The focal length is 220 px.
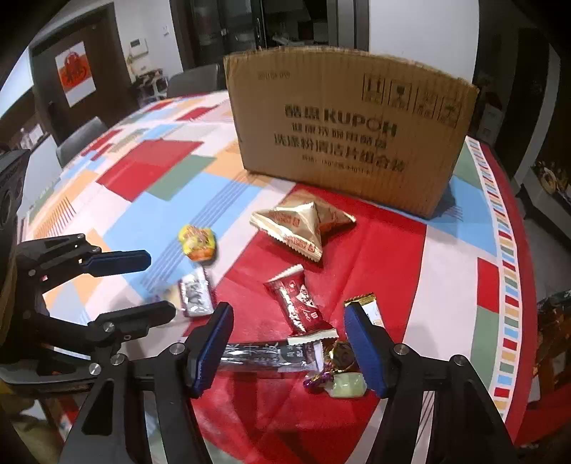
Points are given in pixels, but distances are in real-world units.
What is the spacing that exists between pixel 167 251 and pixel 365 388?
8.63 inches

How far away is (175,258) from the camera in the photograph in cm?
20.2

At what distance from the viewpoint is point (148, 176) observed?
30.8cm

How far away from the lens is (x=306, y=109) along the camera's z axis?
0.170 metres

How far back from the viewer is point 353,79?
13.0 centimetres

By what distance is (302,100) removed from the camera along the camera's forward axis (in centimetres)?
16.4

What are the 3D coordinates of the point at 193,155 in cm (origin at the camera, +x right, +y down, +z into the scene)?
(-16.2, -15.4, 32.7)

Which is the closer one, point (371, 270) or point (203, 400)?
point (203, 400)

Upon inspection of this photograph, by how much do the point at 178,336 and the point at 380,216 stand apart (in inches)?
8.79

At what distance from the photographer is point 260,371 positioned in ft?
0.419

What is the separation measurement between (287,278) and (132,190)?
0.309 metres

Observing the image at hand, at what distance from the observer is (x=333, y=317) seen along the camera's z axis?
15.9cm

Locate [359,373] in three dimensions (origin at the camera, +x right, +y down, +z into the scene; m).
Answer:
(0.047, 0.085, 0.124)

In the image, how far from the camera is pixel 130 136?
496 millimetres

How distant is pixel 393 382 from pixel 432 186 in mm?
185

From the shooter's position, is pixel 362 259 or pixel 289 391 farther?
pixel 362 259

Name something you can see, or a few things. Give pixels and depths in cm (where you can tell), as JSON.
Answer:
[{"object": "red wrapper", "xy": [298, 308], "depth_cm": 14.8}, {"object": "white-and-gold bar", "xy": [367, 310]}, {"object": "cardboard box", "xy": [342, 131], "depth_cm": 17.5}, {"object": "long dark bar", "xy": [264, 355], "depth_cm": 13.1}, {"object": "pale green candy", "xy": [348, 384], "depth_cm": 11.9}]

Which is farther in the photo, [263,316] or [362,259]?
[362,259]
